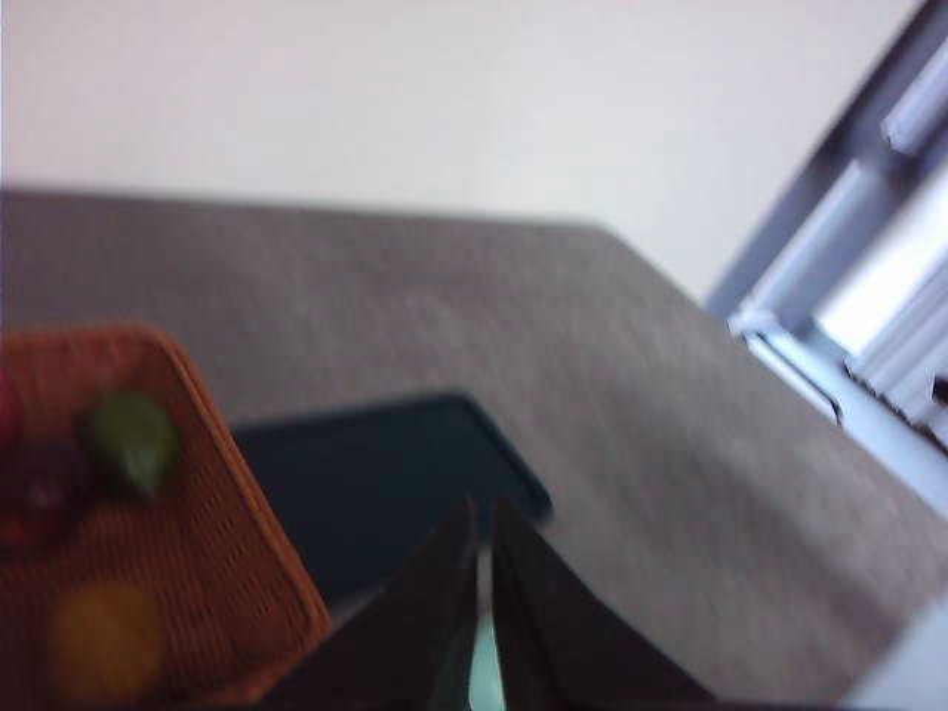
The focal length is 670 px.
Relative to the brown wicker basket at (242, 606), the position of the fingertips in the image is higher.
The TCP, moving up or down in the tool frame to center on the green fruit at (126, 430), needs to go 11.7 centimeters down.
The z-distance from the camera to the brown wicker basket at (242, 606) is 39.7 centimeters.
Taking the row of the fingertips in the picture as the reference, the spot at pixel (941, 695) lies below it.
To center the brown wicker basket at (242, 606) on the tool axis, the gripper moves 14.4 centimeters to the left and 20.6 centimeters down.
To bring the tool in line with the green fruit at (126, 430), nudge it left.
